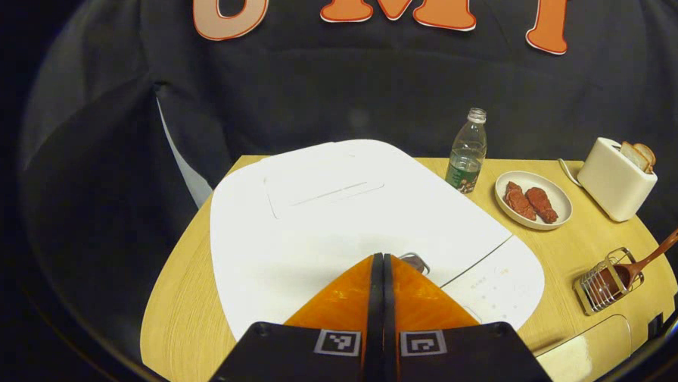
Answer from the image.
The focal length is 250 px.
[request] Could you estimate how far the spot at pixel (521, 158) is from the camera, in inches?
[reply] Depth: 21.7 in.
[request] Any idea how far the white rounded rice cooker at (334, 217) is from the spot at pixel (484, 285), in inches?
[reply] Straight line: 5.5 in.
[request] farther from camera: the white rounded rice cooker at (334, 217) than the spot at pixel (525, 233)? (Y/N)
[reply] N
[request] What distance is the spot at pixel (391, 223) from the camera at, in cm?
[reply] Approximately 20.0 cm.
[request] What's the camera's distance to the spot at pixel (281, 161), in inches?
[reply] I'd estimate 10.4 in.
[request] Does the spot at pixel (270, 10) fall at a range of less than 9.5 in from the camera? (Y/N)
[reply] N
